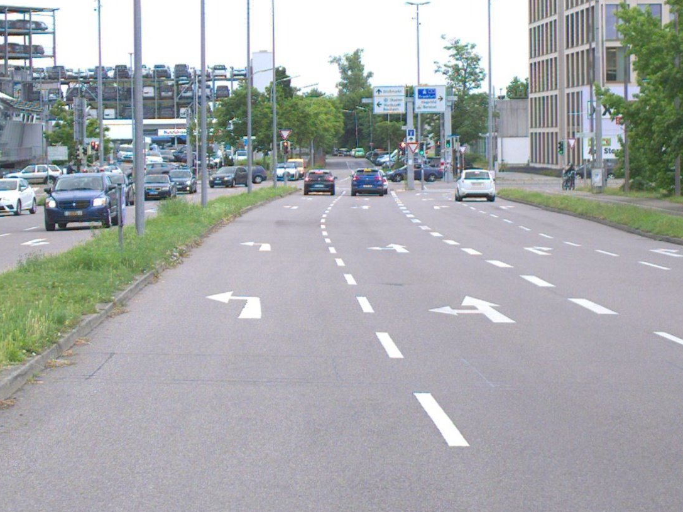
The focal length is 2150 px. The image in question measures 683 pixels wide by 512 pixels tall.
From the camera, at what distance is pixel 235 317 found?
23.3 m

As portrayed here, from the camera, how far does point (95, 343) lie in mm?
19172

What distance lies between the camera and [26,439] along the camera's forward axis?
1253cm

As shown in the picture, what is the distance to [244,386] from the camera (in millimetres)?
15863

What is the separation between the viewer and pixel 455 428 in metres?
13.5

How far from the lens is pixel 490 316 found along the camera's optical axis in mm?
24275

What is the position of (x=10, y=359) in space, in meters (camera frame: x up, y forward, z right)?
(-0.74, 15.39, -2.37)

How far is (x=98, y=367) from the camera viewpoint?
1711cm

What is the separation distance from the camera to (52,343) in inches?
672

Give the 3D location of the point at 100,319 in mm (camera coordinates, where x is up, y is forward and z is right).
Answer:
(-612, 20900, -2344)

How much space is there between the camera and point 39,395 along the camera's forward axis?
14969 mm
